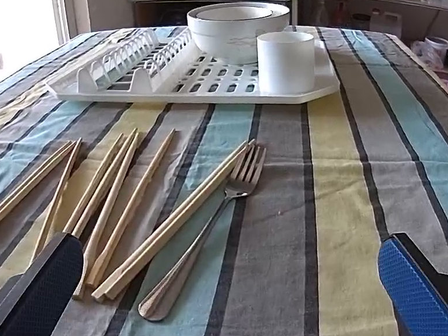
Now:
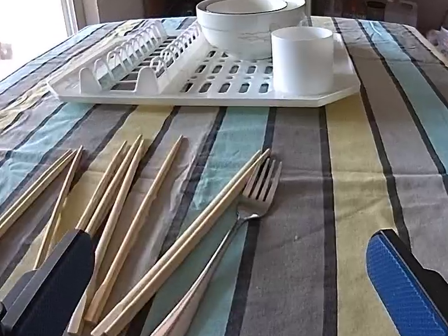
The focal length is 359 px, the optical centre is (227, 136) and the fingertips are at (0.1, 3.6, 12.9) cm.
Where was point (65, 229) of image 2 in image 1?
[66, 210]
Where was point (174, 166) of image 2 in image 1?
[167, 154]
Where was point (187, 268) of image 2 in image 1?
[180, 238]
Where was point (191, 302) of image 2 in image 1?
[184, 267]
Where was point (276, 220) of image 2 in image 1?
[261, 198]
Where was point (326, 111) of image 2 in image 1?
[308, 108]
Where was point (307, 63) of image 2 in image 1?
[290, 64]
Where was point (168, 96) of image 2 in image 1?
[161, 95]
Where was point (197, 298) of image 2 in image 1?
[189, 264]
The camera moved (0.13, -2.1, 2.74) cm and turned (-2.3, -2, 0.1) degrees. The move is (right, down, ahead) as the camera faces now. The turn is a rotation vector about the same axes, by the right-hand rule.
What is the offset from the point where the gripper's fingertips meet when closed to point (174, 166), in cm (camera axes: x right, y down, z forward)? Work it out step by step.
Match in image 1: (167, 154)
Lens distortion: small
Corrected for the turn = (167, 154) rotated by (2.3, 2, -0.1) degrees = (180, 140)
Parallax in y = 140 - 166 = -26 px
Pixels from centre = 140 - 136 = 4 px
Depth = (focal length * move down - pixels from centre * move ahead) / parallax = (359 * (-2.1) - 4 * 2.74) / (-26) = (-753.9 - 10.96) / (-26) = -764.86 / (-26) = 29.4 cm
Right of the camera = (x - centre x) * depth / focal length = (174 - 227) * 29.4 / 359 = -4.3 cm
Down from the camera = (y - centre y) * depth / focal length = (166 - 136) * 29.4 / 359 = 2.5 cm
Offset = (right, down, depth) - fingertips = (-4.3, 2.5, 29.4) - (0.1, 3.6, 12.9) = (-4.4, -1.1, 16.5) cm
Is that point where the fingertips would close? no
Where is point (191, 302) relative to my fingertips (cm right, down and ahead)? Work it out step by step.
Match in image 1: (184, 267)
Lens distortion: too large to triangulate
Depth: about 18.2 cm
Right of the camera: about -2.0 cm
Down from the camera: about 9.2 cm
Offset = (right, down, depth) - fingertips = (-2.0, 9.2, 18.2) - (0.1, 3.6, 12.9) = (-2.1, 5.6, 5.3) cm
Is that point where the fingertips would close? no
